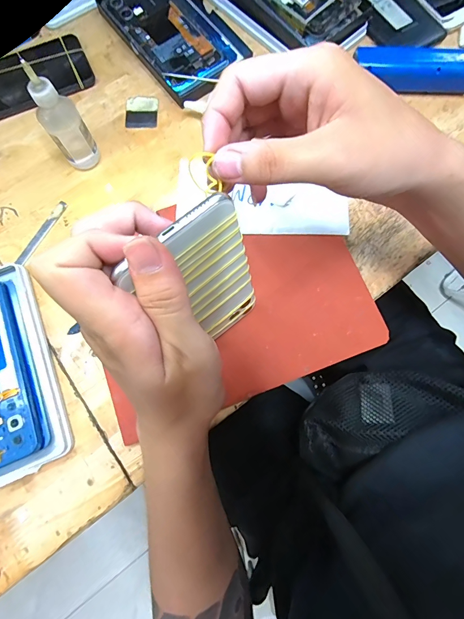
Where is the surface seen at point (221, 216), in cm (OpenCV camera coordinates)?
(-0.6, -5.0, 17.8)

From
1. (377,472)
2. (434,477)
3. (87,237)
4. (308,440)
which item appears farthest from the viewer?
(308,440)

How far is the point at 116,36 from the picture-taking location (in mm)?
391

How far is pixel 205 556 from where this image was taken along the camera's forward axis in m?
0.242

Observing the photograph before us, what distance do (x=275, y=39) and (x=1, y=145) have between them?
12.88 inches

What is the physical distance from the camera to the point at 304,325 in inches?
12.20

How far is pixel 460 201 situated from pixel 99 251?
0.688 ft

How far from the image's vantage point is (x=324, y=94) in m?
0.164

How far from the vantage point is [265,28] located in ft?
1.237

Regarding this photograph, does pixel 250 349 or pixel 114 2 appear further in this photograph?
pixel 114 2

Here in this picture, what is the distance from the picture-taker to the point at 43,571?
94.6 cm

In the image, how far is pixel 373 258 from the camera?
0.331 meters

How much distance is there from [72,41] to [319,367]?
0.455 m

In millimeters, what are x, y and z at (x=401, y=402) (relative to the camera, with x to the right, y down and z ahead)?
(173, 94, 350)

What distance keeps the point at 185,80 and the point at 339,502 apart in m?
0.454

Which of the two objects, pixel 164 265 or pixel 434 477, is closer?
pixel 164 265

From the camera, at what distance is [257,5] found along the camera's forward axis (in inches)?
14.43

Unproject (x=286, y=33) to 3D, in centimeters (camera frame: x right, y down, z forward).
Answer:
(6.2, -31.1, 36.7)

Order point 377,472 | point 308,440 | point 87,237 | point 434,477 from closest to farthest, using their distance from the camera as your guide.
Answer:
point 87,237 → point 434,477 → point 377,472 → point 308,440

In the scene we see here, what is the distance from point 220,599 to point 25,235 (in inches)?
14.02

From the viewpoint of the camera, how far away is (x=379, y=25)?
0.386 m

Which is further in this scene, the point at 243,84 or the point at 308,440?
the point at 308,440

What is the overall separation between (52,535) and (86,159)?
1.115 ft
